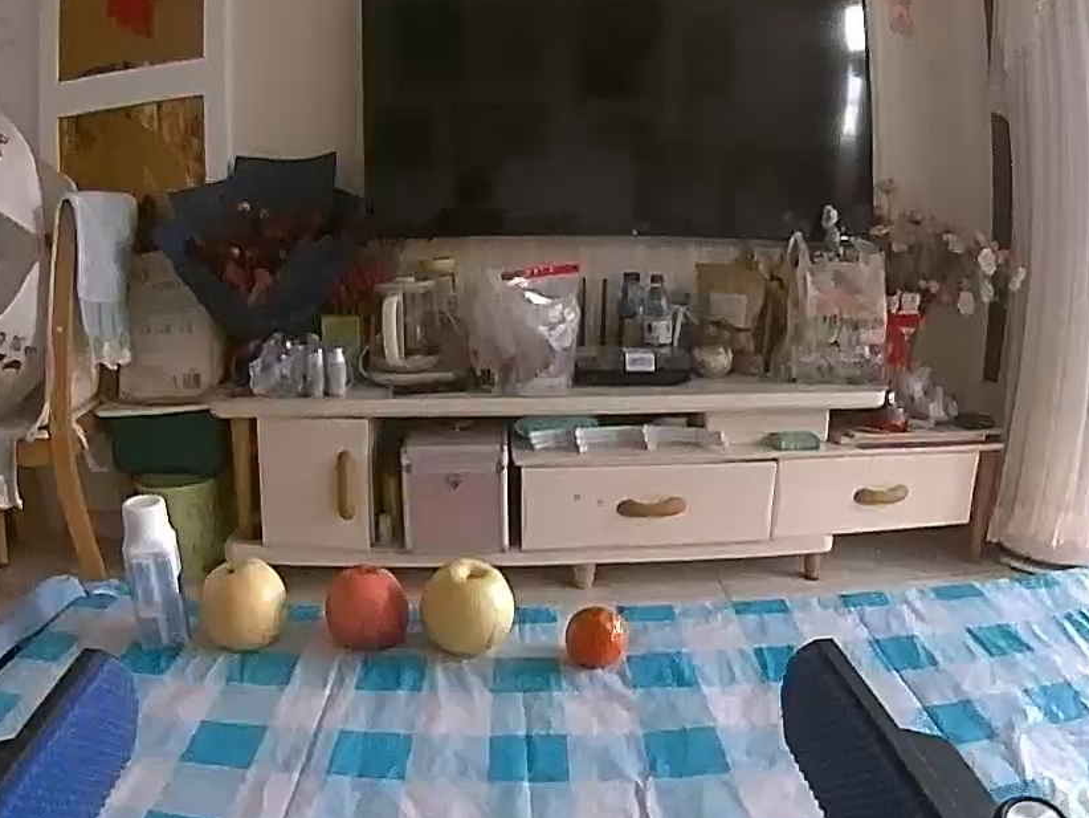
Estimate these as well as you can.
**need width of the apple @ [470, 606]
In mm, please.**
82 millimetres

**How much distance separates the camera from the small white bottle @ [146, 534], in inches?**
26.0 inches

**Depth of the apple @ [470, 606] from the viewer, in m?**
0.661 metres

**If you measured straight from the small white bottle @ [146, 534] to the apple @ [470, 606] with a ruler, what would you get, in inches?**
11.2 inches

